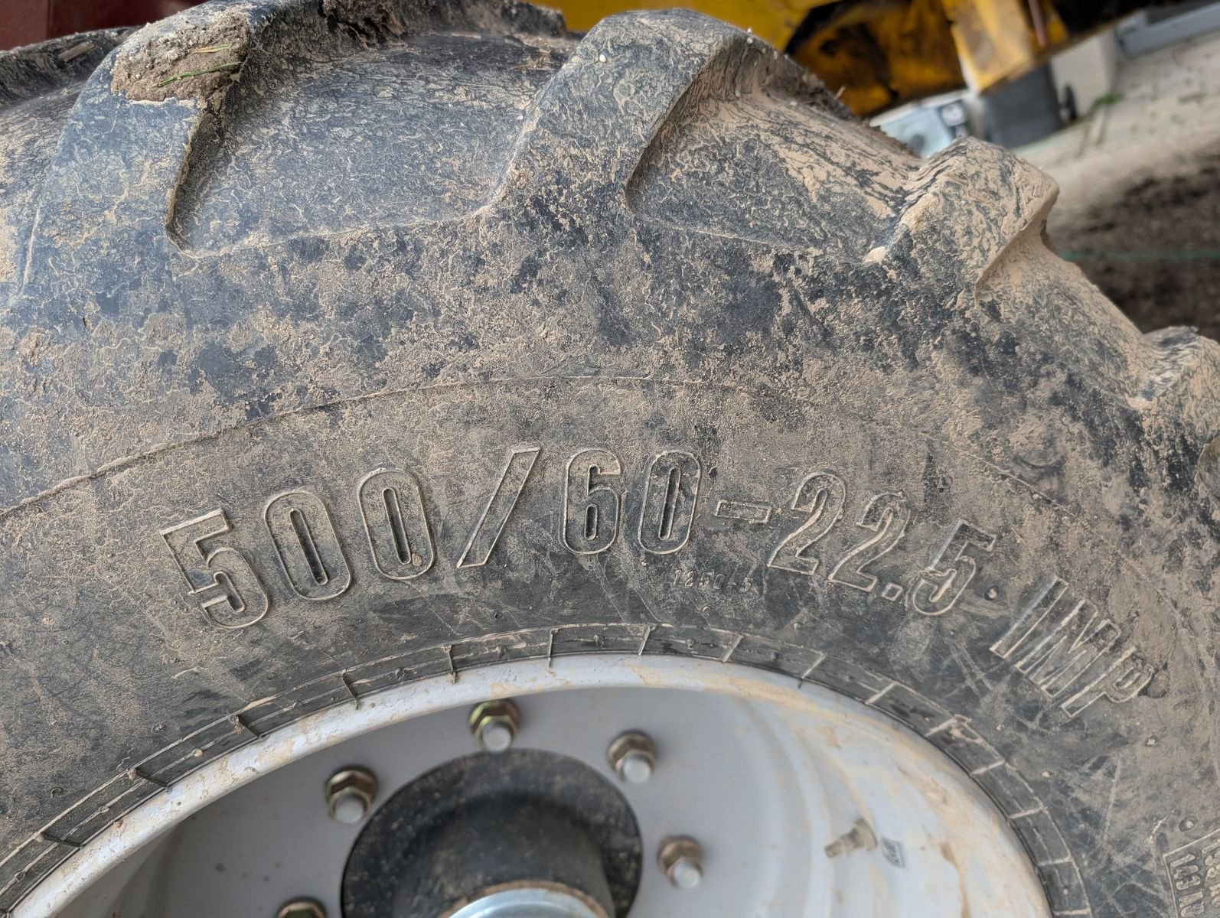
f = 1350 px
[INFO] the dirt clump on tread at (183, 59) end-to-end length: 2.9 inches.
